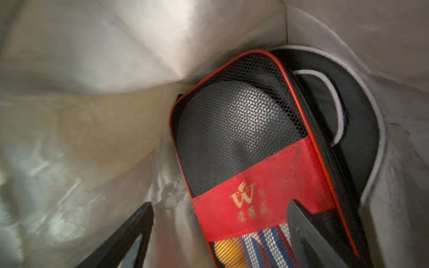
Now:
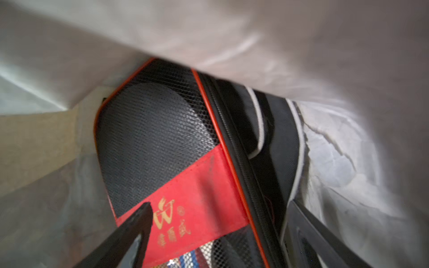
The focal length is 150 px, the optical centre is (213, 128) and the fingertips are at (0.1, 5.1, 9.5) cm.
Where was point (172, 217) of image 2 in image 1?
[253, 198]
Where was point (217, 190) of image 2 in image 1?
[302, 176]
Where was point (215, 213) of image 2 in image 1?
[298, 197]
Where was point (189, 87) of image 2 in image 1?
[273, 84]
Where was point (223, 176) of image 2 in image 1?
[309, 165]
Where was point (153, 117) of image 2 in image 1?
[233, 111]
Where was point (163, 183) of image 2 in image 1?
[243, 169]
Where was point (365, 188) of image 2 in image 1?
out of view
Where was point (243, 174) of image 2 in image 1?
[330, 163]
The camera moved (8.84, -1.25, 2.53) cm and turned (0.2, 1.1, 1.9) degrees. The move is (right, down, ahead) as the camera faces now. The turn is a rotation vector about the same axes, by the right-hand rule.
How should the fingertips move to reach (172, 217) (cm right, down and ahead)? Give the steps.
Match in image 1: (253, 198)
Lens distortion: small
Corrected for the turn = (253, 198) rotated by (-0.2, -1.1, -1.9) degrees = (252, 197)
Parallax in x = 252 − 172 = 80 px
Pixels from centre = 252 − 213 = 39 px
Depth = (focal length × move right − pixels from centre × move ahead) / parallax = (150 × 8.84 − 39 × 2.53) / 80 = (1326 − 98.67) / 80 = 1227.33 / 80 = 15.3 cm
Right of the camera ≈ -4.3 cm
Down from the camera ≈ 8.4 cm
From the fingertips = (right, down, depth) − fingertips = (-4.3, 8.4, 15.3) − (0.1, 5.1, 9.5) = (-4.4, 3.3, 5.8) cm
Would closing now pinch that exact spot? no
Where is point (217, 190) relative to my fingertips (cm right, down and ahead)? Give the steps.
Match in image 1: (302, 176)
Lens distortion: small
Corrected for the turn = (302, 176) rotated by (-0.2, -1.1, -1.9) degrees = (300, 173)
Parallax in x = 300 − 217 = 83 px
Pixels from centre = 300 − 213 = 87 px
Depth = (focal length × move right − pixels from centre × move ahead) / parallax = (150 × 8.84 − 87 × 2.53) / 83 = (1326 − 220.11) / 83 = 1105.89 / 83 = 13.3 cm
Right of the camera ≈ 0.3 cm
Down from the camera ≈ 5.2 cm
From the fingertips = (right, down, depth) − fingertips = (0.3, 5.2, 13.3) − (0.1, 5.1, 9.5) = (0.2, 0.1, 3.8) cm
Would closing now pinch that exact spot? no
